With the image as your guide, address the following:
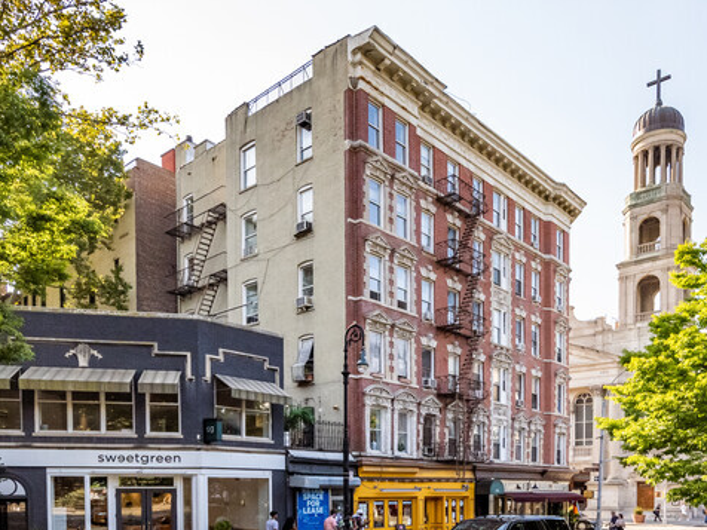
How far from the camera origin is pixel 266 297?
34.0m

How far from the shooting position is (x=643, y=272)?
69174 mm

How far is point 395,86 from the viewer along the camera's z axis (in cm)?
3361

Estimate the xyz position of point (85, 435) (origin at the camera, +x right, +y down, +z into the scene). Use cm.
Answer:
(-802, 512, 2206)

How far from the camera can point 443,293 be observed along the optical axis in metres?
36.1

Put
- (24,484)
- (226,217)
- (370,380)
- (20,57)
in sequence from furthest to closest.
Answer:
(226,217)
(370,380)
(24,484)
(20,57)

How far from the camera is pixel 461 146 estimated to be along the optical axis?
126 ft

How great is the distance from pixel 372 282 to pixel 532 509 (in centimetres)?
1980

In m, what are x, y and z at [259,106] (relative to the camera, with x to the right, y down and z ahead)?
(-4.66, -7.89, 36.52)

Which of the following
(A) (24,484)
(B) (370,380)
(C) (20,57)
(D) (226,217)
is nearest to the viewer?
(C) (20,57)

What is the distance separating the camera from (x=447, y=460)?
34.3m

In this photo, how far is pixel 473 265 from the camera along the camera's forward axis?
124ft

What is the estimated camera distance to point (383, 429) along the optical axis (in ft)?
103

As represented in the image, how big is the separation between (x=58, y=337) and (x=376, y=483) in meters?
14.3

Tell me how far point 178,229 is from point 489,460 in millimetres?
20946

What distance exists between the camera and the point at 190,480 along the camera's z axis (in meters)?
23.0

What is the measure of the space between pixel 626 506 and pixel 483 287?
3528cm

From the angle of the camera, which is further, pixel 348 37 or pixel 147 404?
pixel 348 37

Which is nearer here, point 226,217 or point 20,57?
point 20,57

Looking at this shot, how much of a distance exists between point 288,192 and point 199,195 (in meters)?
8.42

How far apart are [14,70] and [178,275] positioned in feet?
88.6

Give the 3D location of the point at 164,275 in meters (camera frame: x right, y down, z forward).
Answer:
(-10.38, 0.58, 40.48)

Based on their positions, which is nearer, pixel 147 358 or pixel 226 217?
pixel 147 358
